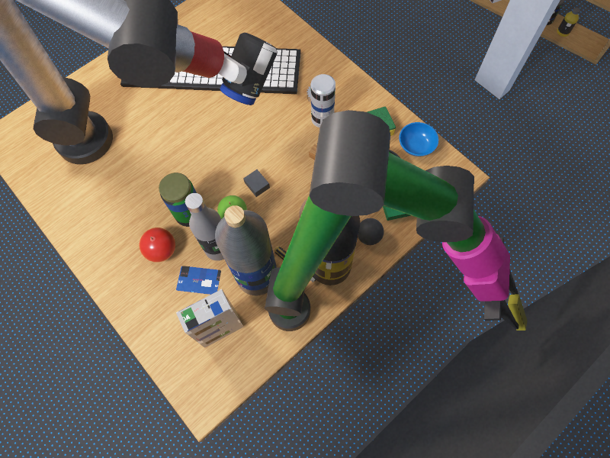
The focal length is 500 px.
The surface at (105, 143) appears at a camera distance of 114 centimetres.
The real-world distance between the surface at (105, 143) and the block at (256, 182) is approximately 36 centimetres.
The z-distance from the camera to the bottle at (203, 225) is 91 centimetres.
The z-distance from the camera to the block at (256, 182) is 110 centimetres.
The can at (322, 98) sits 107 centimetres from the camera.
